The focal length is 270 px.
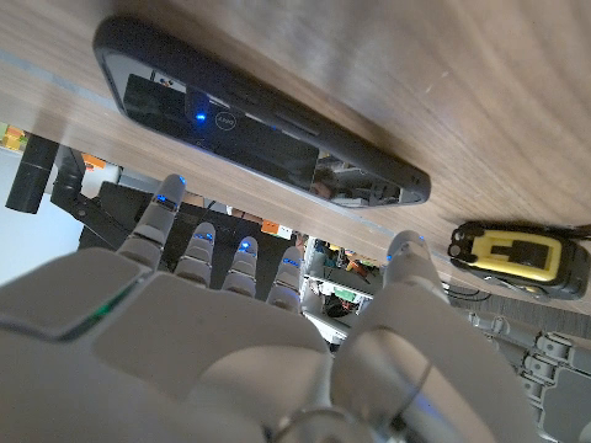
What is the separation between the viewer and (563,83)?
74mm

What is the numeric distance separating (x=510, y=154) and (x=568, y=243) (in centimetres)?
10.1

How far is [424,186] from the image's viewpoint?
0.147 metres

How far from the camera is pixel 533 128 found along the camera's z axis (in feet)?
0.307

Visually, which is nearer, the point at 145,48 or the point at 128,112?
the point at 145,48

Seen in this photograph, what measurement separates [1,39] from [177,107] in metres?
0.099

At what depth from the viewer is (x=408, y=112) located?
0.103 metres

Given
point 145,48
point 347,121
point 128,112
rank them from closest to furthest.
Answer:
point 145,48
point 347,121
point 128,112

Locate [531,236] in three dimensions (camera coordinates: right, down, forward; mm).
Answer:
(147, 9, 173)

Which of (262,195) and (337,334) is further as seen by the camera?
(337,334)

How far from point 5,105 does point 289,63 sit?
316 mm

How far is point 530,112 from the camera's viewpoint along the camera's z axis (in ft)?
0.286

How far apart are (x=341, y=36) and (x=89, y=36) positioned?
105 millimetres

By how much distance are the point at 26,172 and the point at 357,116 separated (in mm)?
483

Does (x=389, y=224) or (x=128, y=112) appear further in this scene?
(x=389, y=224)

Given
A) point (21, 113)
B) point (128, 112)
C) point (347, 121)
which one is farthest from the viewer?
point (21, 113)

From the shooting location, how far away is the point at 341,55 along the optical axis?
3.38 inches

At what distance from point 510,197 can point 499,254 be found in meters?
0.050

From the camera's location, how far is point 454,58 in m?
0.076

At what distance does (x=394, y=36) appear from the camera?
7.5 cm

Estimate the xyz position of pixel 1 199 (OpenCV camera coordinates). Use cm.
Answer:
(-166.0, -11.1, 151.0)

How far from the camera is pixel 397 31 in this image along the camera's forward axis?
0.239 ft

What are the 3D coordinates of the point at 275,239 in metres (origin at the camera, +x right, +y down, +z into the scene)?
(-0.063, 0.051, 0.828)
